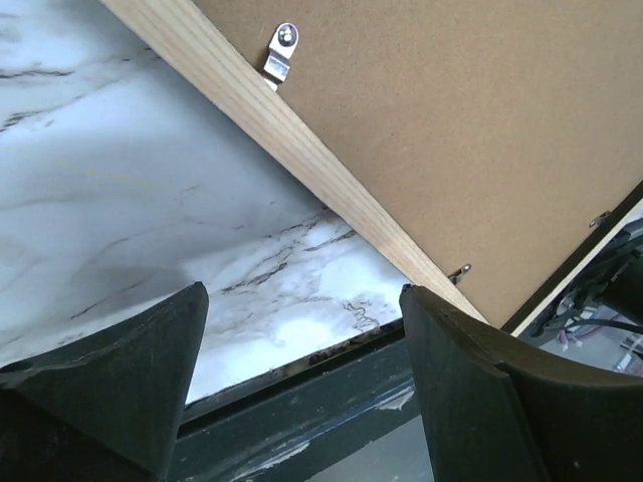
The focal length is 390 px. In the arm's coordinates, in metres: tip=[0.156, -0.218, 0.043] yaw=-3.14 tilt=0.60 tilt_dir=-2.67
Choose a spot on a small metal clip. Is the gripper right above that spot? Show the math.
Small metal clip: pixel (284, 40)
Where the gripper would land: (272, 254)
Error right in the image ~ 0.006 m
Error up in the image ~ 0.084 m
Image right, in the arm's axes = (cos(yaw), sin(yaw)) = (cos(-3.14), sin(-3.14)) = (-1.000, -0.002)
Image up, in the arm's axes = (-sin(yaw), cos(yaw)) = (0.002, -1.000)
Move = error right * image right + error up * image up = 0.006 * (-1.000, -0.002) + 0.084 * (0.002, -1.000) = (-0.006, -0.084) m
New position = tip + move = (0.156, -0.218) + (-0.006, -0.084) = (0.150, -0.302) m
Distance to move = sqrt((-0.006)**2 + (-0.084)**2) = 0.084 m
Lined up (within 0.02 m)? 0.084 >= 0.02, so no
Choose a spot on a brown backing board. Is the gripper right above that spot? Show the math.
Brown backing board: pixel (487, 119)
Where the gripper would land: (272, 254)
Error right in the image ~ 0.108 m
Error up in the image ~ 0.044 m
Image right, in the arm's axes = (cos(yaw), sin(yaw)) = (cos(-3.14), sin(-3.14)) = (-1.000, -0.002)
Image up, in the arm's axes = (-sin(yaw), cos(yaw)) = (0.002, -1.000)
Move = error right * image right + error up * image up = 0.108 * (-1.000, -0.002) + 0.044 * (0.002, -1.000) = (-0.108, -0.044) m
New position = tip + move = (0.156, -0.218) + (-0.108, -0.044) = (0.048, -0.262) m
Distance to move = sqrt((-0.108)**2 + (-0.044)**2) = 0.117 m
Lined up (within 0.02 m)? 0.117 >= 0.02, so no
